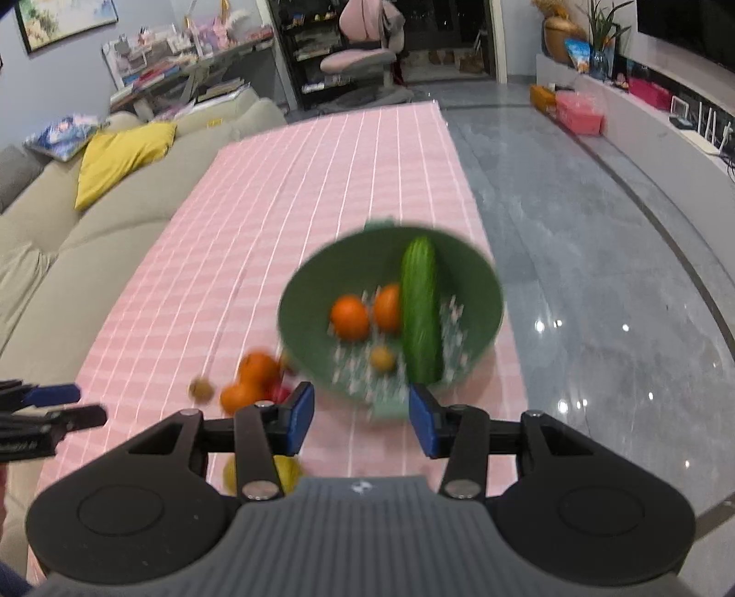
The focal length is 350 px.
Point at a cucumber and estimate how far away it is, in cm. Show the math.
Pixel: (419, 293)
Edge pixels: (401, 311), (439, 309)
Size in pixels = √((439 - 401)² + (311 - 309)²) = 38 px
Physical size ≈ 3.4 cm
Depth = focal length × physical size / size in pixels = 350 × 3.4 / 38 = 31.3 cm
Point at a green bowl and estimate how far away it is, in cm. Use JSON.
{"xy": [363, 262], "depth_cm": 37.1}
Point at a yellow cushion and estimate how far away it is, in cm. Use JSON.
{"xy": [113, 156], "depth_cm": 99.7}
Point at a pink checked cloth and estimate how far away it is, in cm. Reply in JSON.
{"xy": [276, 195], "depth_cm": 61.7}
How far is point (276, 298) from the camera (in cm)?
43.2
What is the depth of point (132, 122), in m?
1.269
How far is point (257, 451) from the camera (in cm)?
7.2
